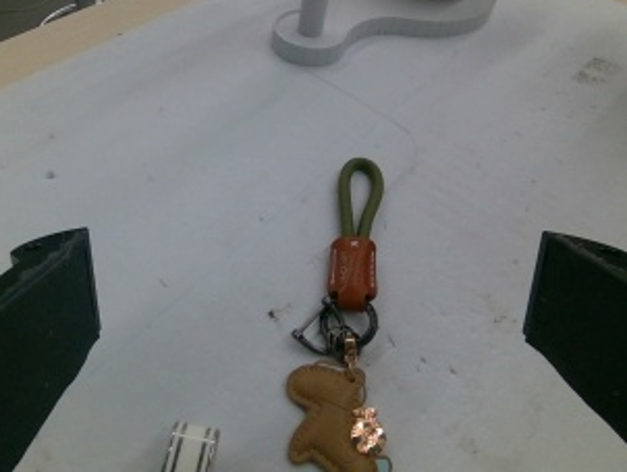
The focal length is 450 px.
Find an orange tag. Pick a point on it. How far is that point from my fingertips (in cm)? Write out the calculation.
Where the fingertips would meet: at (304, 252), depth ≈ 11.4 cm
Orange tag: at (351, 290), depth ≈ 21.9 cm
Ahead = object depth − fingertip depth = 21.9 − 11.4 = 10.5 cm
Right of the fingertips ≈ 3.2 cm
Down from the fingertips ≈ 2.5 cm
Straight-line distance = √(ahead² + right² + down²) = √(10.5² + 3.2² + 2.5²) = 11.3 cm
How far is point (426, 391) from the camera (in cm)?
20.5
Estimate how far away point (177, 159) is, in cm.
28.0
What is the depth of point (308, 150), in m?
0.291
